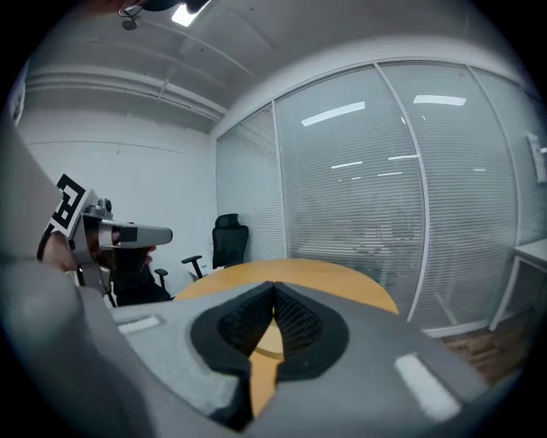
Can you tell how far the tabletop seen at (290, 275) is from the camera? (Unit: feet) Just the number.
2.4
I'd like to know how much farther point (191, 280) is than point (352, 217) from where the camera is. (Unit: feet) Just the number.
2.4
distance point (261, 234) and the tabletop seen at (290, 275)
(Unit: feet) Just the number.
2.3
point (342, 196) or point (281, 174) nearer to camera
point (342, 196)
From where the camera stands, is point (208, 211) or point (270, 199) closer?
point (270, 199)
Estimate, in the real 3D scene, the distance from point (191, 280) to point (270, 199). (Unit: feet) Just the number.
5.4
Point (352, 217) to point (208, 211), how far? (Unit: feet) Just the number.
6.2
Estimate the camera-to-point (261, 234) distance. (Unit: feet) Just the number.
4.5
